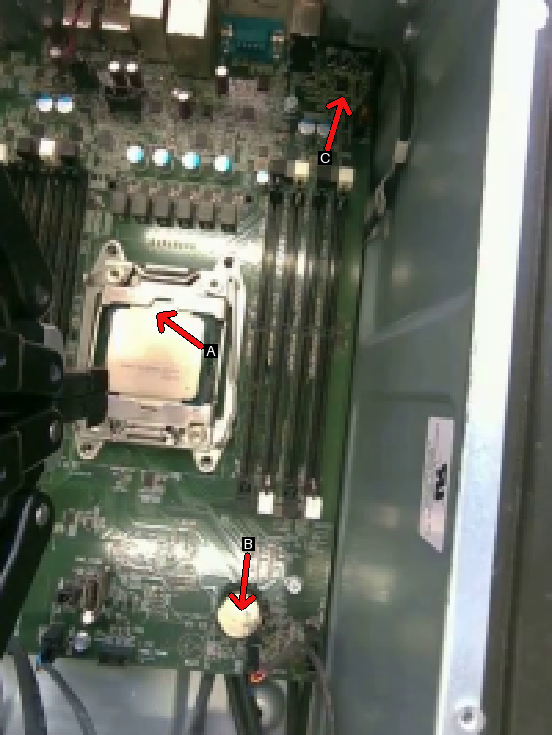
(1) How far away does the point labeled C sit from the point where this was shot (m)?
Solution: 0.236m
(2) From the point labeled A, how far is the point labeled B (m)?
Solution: 0.140m
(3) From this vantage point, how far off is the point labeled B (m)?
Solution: 0.218m
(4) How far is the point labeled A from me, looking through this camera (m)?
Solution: 0.221m
